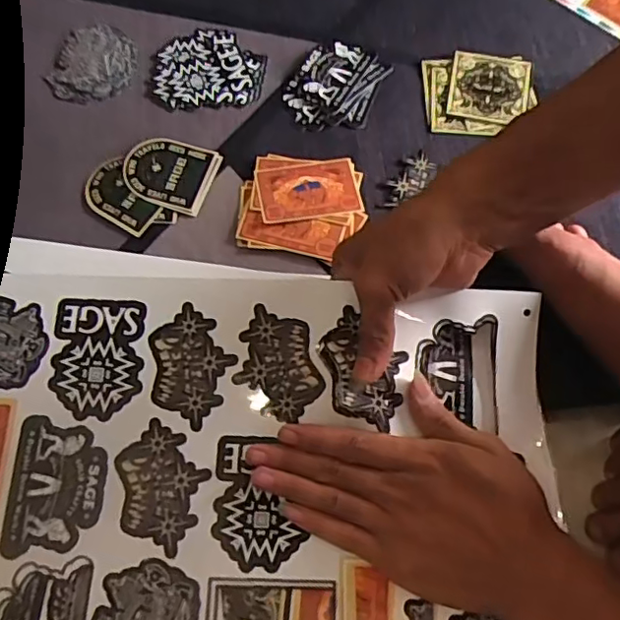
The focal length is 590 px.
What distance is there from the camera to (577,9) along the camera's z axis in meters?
0.542

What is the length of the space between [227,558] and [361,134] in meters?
0.341

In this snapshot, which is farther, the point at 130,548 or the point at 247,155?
the point at 247,155

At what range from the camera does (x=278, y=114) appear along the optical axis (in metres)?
0.499

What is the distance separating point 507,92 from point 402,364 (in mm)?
285

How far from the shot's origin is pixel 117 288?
1.265 feet

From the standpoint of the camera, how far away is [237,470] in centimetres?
36.1

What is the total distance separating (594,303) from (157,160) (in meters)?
0.341

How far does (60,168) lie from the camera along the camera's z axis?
0.473m

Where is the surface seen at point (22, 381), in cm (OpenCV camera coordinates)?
(-18.1, 4.5, 36.9)

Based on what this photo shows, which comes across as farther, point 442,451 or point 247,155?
point 247,155

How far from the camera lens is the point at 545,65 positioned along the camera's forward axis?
0.520 metres

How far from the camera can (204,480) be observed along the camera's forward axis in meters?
0.358

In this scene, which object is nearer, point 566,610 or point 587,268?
point 566,610

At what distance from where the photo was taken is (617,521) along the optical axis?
374 millimetres

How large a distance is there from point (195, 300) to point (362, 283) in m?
0.114

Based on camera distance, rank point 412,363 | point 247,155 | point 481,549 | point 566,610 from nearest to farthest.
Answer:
point 566,610, point 481,549, point 412,363, point 247,155

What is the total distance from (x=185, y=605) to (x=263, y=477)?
0.083 m

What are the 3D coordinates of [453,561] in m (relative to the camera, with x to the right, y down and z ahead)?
(0.078, 0.138, 0.320)

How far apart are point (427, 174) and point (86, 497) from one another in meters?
0.343

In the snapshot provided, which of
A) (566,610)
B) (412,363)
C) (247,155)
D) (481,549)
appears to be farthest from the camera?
(247,155)

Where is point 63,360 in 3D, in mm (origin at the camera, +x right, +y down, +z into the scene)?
(-157, 32, 372)

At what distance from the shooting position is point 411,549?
329 millimetres
